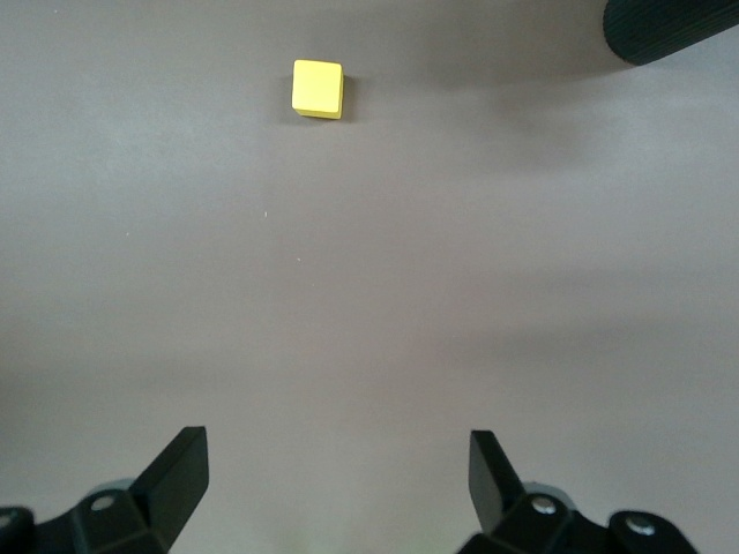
Query: To get my fingers lined up with the block @ 318,88, which way and how far do I move sideways?
Result: Left: 4.4 centimeters
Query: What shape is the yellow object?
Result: a cube
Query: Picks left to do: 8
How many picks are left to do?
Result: 8 picks
Query: How much approach distance remains between the fingertips and the block @ 318,88?
Result: Approximately 33.7 centimeters
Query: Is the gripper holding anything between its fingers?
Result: no
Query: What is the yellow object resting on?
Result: It is resting on a plain grey surface.
